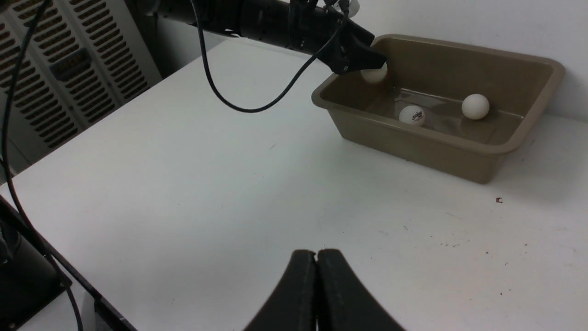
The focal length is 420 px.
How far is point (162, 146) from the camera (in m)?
0.79
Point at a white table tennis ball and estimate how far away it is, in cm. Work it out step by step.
Pixel: (476, 105)
Endpoints: (475, 94), (475, 119)
Size in the image = 119 - 94 = 25 px
Physical size ~ 3.9 cm
Distance from the camera = focal length * physical size / size in the image = 420 * 3.9 / 25 = 65.5 cm
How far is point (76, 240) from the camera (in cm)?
64.5
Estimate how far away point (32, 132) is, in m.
0.98
